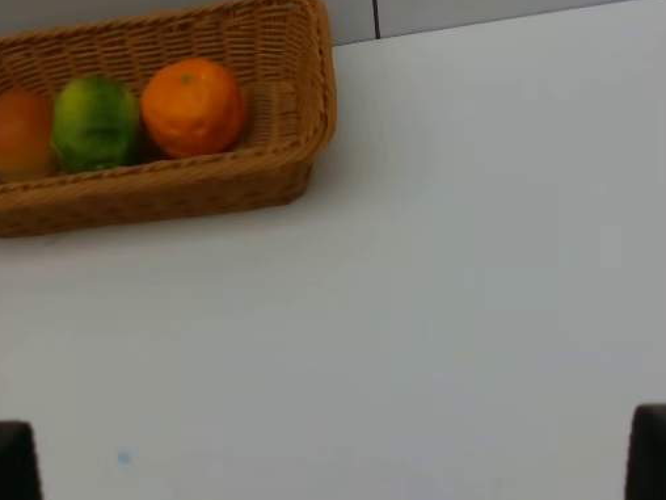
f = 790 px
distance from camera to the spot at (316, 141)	49 cm.
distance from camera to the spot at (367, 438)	41 cm.
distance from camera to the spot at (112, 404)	45 cm.
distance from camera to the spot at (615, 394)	42 cm.
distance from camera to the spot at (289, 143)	49 cm.
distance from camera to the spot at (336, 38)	67 cm.
